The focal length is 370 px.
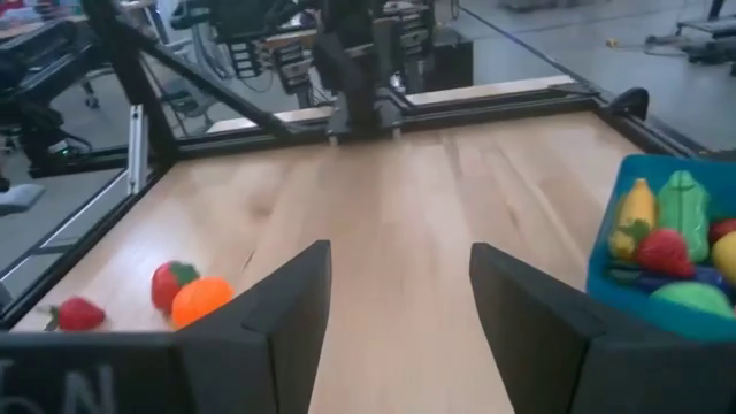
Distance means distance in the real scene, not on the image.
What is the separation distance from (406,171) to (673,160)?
293mm

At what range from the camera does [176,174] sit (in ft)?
2.126

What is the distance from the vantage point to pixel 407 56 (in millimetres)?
447

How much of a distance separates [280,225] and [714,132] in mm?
2672

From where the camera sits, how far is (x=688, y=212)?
0.961 ft

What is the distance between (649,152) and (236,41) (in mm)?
1985

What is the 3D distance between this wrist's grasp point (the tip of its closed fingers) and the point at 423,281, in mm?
246

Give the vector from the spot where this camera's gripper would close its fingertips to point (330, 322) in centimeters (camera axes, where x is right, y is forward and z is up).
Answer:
(-4.2, 21.4, -8.3)

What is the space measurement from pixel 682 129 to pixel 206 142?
264.8 cm

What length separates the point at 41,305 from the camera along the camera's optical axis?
15.87 inches

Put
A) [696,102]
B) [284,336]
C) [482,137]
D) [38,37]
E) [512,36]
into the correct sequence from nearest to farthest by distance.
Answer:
[284,336] < [482,137] < [38,37] < [696,102] < [512,36]

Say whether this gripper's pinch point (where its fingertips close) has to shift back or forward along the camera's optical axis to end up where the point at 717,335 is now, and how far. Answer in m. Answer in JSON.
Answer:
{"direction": "forward", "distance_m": 0.100}

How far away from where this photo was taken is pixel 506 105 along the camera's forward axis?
0.628 meters

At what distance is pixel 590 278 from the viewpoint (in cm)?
24.2

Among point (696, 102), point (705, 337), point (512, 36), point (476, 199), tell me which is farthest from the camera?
point (512, 36)

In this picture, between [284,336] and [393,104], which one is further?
[393,104]

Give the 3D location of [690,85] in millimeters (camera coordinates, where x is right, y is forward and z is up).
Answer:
(2335, 2650, 867)

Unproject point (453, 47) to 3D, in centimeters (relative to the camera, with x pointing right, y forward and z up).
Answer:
(56.3, 239.1, 102.1)

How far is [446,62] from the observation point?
2.423 m

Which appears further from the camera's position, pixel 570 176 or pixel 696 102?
pixel 696 102

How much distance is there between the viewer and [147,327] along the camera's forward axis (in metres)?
0.350

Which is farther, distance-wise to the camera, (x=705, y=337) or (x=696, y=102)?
(x=696, y=102)

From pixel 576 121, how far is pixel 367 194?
14.03 inches

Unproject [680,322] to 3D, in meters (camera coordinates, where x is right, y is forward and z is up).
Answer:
(0.185, 0.217, -0.069)

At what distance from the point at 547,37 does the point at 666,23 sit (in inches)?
41.86

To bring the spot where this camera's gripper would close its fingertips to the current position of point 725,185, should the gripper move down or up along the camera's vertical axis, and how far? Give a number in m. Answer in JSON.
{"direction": "up", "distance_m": 0.036}

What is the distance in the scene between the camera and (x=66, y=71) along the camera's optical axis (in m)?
0.706
